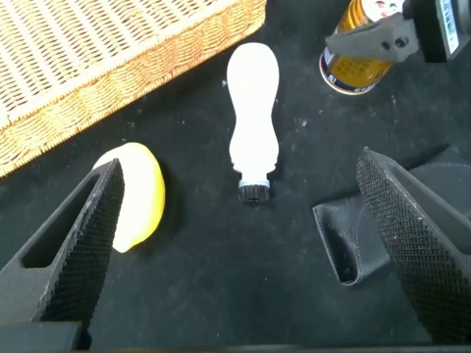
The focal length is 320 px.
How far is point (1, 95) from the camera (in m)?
0.31
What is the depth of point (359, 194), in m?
0.29
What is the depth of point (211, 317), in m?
0.27
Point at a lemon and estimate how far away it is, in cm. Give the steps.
Pixel: (143, 194)
Edges: (121, 146), (145, 240)
Size in pixels = sqrt((145 - 121)^2 + (240 - 146)^2) = 97 px
True size: about 8.0 cm
Distance from the camera = focal length * true size / size in pixels = 320 * 8.0 / 97 = 26.4 cm
